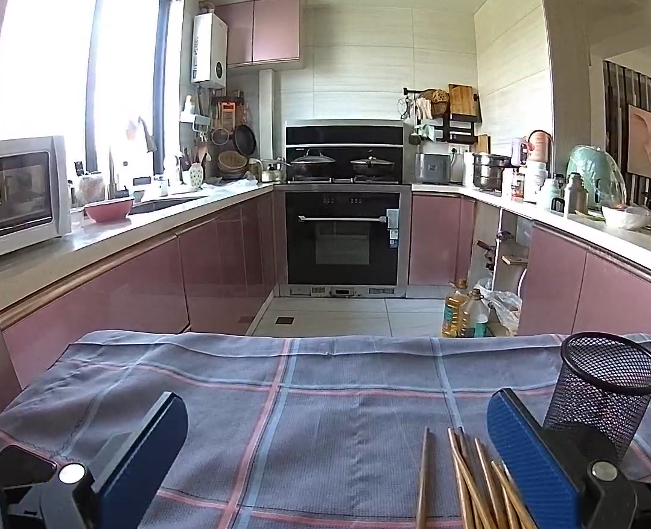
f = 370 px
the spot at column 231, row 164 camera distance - 105.5 inches.
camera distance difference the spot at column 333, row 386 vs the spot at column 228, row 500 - 5.5 inches.
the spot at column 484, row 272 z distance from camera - 76.0 inches.
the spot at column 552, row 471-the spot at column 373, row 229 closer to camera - The spot at column 552, row 471.
